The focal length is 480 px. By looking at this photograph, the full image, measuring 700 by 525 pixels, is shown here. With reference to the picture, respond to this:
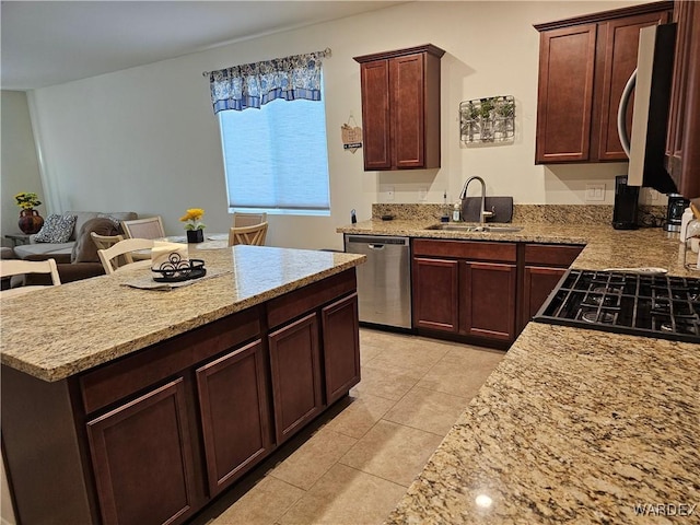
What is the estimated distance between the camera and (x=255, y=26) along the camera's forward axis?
4.51 m

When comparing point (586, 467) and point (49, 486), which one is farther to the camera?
point (49, 486)

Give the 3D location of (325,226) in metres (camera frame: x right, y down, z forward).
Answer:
(-0.25, -0.36, 4.89)

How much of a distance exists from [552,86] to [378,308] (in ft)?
6.84

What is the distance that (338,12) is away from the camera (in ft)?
13.6

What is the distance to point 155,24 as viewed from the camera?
4309 millimetres

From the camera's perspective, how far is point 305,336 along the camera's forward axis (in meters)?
2.38

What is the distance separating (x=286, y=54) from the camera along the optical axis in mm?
4727

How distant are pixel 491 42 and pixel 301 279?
8.69ft

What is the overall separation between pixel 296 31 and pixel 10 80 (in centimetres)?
447

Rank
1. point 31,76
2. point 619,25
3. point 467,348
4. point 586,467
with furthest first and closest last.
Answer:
point 31,76
point 467,348
point 619,25
point 586,467

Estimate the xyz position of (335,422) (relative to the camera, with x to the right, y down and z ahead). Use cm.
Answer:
(-8, 90, 266)

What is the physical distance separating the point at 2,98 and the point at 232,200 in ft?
14.6

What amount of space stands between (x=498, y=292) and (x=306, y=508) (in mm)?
2050

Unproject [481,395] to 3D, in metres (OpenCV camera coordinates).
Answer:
(0.28, 0.29, 1.03)

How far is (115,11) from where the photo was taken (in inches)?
154

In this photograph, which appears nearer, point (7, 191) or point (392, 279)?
point (392, 279)

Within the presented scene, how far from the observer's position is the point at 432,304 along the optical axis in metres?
3.70

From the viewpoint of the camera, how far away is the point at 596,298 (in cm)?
165

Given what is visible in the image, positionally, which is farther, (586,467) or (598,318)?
(598,318)

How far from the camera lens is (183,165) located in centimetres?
582

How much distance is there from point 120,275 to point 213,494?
123 cm

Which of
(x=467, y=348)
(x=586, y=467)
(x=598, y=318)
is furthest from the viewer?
(x=467, y=348)
